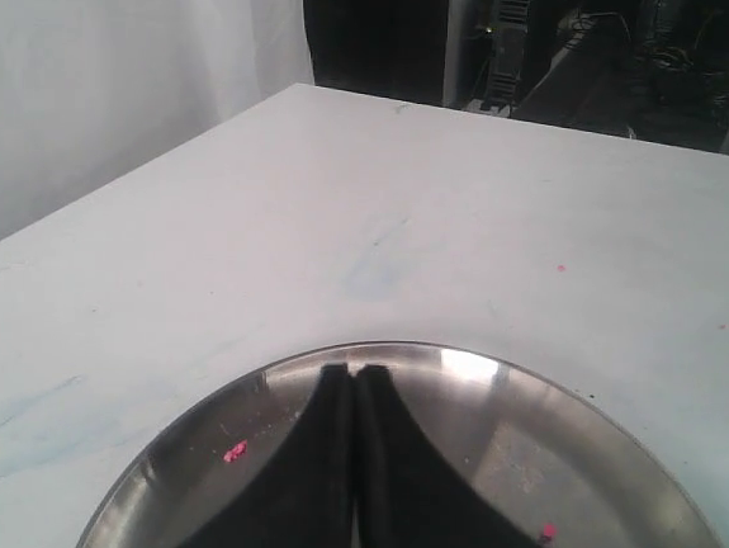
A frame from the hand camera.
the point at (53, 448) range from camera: 0.32 metres
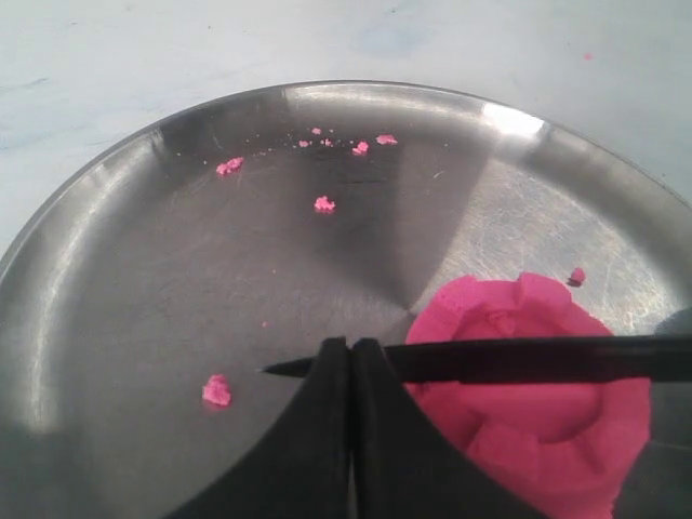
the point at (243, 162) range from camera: 0.23 metres
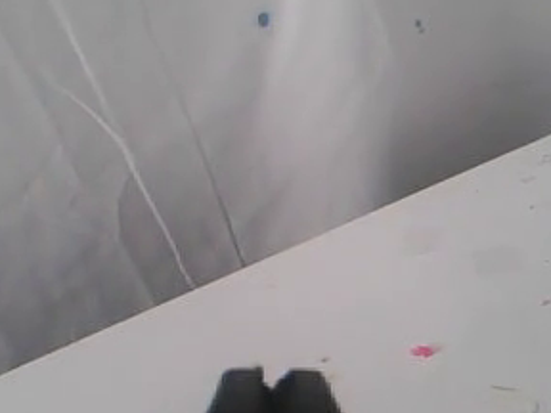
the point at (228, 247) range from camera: 0.78 metres
